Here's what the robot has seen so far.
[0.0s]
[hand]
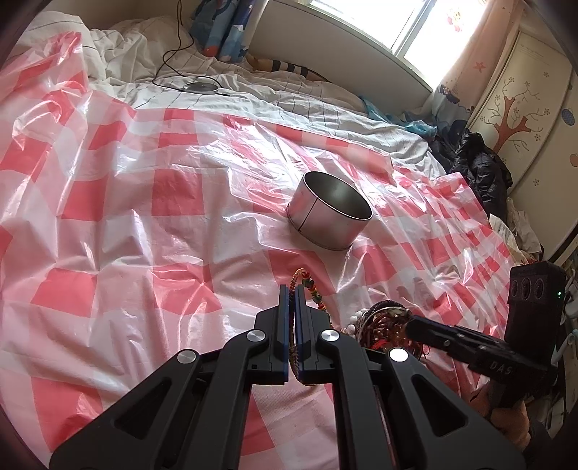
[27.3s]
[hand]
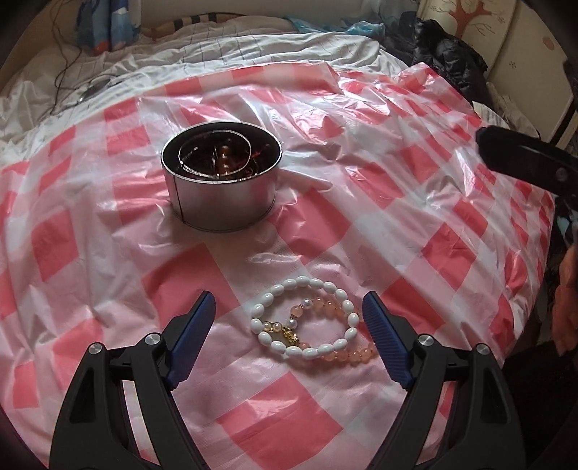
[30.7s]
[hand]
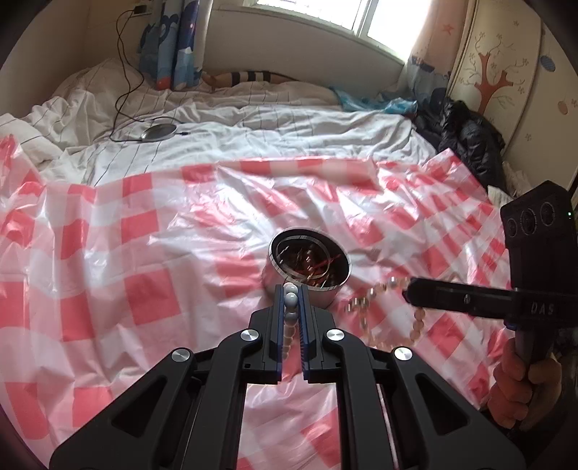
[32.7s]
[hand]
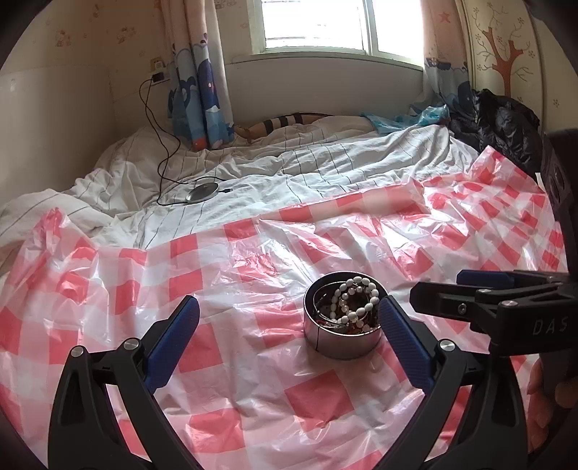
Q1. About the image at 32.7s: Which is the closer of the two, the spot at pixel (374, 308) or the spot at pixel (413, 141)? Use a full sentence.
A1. Of the spot at pixel (374, 308) and the spot at pixel (413, 141), the shallower in depth is the spot at pixel (374, 308).

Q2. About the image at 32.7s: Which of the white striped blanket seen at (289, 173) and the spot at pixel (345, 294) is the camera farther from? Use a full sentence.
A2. Between the white striped blanket seen at (289, 173) and the spot at pixel (345, 294), the object deeper in the scene is the white striped blanket seen at (289, 173).

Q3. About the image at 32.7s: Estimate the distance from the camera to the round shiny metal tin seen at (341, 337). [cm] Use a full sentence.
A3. Along the camera's viewing axis, the round shiny metal tin seen at (341, 337) is 19.1 cm out.

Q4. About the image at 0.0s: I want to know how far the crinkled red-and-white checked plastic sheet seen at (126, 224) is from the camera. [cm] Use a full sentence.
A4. The crinkled red-and-white checked plastic sheet seen at (126, 224) is at a depth of 16.8 cm.

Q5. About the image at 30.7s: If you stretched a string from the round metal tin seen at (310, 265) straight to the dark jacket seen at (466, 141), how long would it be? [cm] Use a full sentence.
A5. distance from the round metal tin seen at (310, 265) to the dark jacket seen at (466, 141) is roughly 96.3 cm

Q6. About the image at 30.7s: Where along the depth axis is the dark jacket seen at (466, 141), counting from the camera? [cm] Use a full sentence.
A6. From where the picture was taken, the dark jacket seen at (466, 141) is about 66.8 cm away.

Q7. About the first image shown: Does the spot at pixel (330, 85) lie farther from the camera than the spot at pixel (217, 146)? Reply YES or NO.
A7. YES

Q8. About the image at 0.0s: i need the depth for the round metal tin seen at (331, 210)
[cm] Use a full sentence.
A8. The range from the camera to the round metal tin seen at (331, 210) is 22.9 cm.

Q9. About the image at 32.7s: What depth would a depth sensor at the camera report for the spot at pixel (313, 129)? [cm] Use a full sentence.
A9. The estimated depth of the spot at pixel (313, 129) from the camera is 84.4 cm.

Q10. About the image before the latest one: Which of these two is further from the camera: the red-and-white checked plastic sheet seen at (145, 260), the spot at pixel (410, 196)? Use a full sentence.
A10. Ranking the red-and-white checked plastic sheet seen at (145, 260) and the spot at pixel (410, 196) by depth, the farther comes out as the spot at pixel (410, 196).

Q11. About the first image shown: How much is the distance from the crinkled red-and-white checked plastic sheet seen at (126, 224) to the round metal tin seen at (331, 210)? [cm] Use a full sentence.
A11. The distance of the crinkled red-and-white checked plastic sheet seen at (126, 224) from the round metal tin seen at (331, 210) is about 20.4 cm.

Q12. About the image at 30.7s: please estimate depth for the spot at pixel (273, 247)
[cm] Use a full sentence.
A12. The depth of the spot at pixel (273, 247) is 25.3 cm.

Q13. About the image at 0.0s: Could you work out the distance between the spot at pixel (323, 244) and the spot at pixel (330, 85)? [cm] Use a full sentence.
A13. The straight-line distance between the spot at pixel (323, 244) and the spot at pixel (330, 85) is 97.8 cm.

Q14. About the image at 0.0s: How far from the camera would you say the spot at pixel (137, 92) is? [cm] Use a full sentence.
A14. The z-distance from the camera to the spot at pixel (137, 92) is 35.4 cm.

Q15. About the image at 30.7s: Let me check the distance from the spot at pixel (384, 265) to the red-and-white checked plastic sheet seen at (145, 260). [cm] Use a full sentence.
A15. The red-and-white checked plastic sheet seen at (145, 260) lies at a distance from the spot at pixel (384, 265) of about 33.0 cm.

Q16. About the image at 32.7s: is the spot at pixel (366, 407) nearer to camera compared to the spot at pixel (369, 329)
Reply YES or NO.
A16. YES

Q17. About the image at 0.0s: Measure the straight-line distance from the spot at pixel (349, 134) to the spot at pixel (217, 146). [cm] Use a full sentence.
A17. The straight-line distance between the spot at pixel (349, 134) and the spot at pixel (217, 146) is 48.1 cm.

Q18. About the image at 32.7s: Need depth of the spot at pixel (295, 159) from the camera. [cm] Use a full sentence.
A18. Seen from the camera, the spot at pixel (295, 159) lies at a depth of 70.0 cm.

